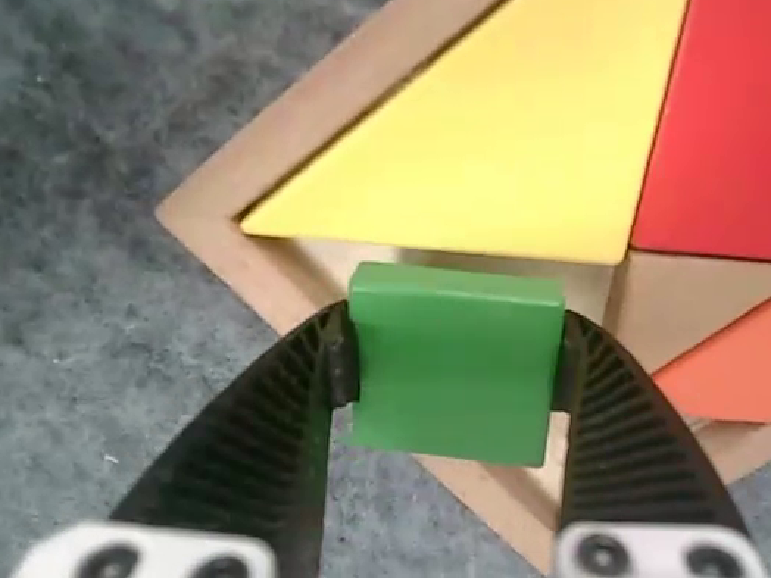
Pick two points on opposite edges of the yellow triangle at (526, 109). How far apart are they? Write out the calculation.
Physical span ~ 4.7 cm
Opposite edges: (466, 36), (628, 233)
Span in pixels = sqrt((628 - 466)**2 + (233 - 36)**2) = 255 px
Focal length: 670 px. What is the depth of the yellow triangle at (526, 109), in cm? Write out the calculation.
Distance = focal length * physical span / span in pixels = 670 * 4.7 / 255 = 12.3 cm
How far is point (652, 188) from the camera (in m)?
0.120
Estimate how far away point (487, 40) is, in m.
0.109
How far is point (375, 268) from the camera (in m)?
0.117
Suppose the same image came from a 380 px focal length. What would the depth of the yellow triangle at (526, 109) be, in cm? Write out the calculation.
Distance = focal length * physical span / span in pixels = 380 * 4.7 / 255 = 7.0 cm
